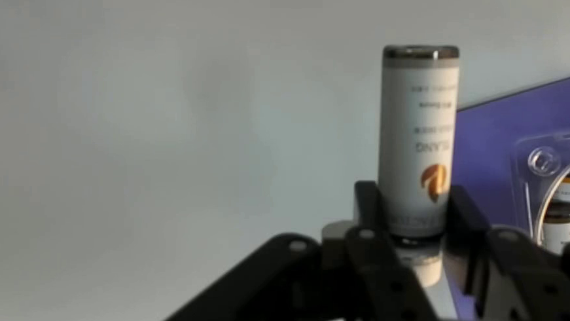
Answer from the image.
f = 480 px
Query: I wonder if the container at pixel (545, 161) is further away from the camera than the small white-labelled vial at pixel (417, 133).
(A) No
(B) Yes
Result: (B)
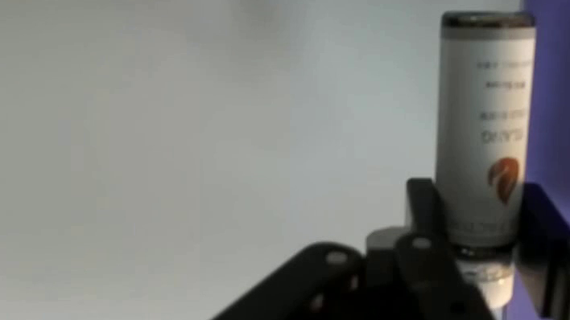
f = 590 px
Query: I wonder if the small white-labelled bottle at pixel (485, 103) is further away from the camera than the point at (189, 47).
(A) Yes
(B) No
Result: (B)
